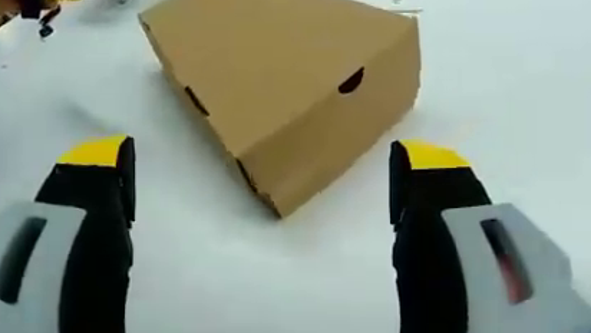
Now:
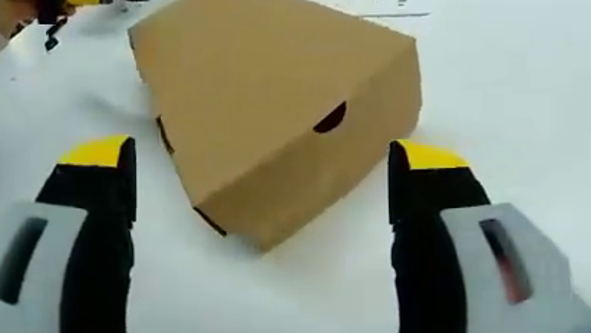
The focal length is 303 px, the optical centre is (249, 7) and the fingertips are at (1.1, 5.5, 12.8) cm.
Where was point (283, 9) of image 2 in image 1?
out of view
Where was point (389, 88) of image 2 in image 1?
[395, 61]
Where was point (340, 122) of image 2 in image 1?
[358, 86]
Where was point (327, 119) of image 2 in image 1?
[349, 81]
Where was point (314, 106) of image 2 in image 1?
[334, 73]
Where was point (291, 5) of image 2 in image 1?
out of view
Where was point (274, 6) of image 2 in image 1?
out of view
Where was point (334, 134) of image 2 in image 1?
[354, 95]
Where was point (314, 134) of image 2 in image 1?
[338, 94]
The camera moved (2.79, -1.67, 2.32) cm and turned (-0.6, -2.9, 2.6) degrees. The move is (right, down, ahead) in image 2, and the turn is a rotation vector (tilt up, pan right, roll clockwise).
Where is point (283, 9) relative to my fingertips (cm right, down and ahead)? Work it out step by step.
Match in image 1: out of view, so can't triangulate
Depth ≈ 25.7 cm
Right of the camera = (x - centre x) × depth / focal length = (283 - 249) × 25.7 / 303 = 2.9 cm
Down from the camera = (y - centre y) × depth / focal length = (9 - 7) × 25.7 / 303 = 0.2 cm
From the fingertips = (right, down, depth) - fingertips = (2.9, 0.2, 25.7) - (1.1, 5.5, 12.8) = (1.8, -5.3, 12.9) cm
Between the fingers? no
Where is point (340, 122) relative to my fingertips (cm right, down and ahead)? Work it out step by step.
Match in image 1: (358, 86)
Lens distortion: too large to triangulate
Depth ≈ 14.5 cm
Right of the camera ≈ 4.8 cm
Down from the camera ≈ 6.0 cm
From the fingertips = (right, down, depth) - fingertips = (4.8, 6.0, 14.5) - (1.1, 5.5, 12.8) = (3.7, 0.5, 1.7) cm
Between the fingers? no
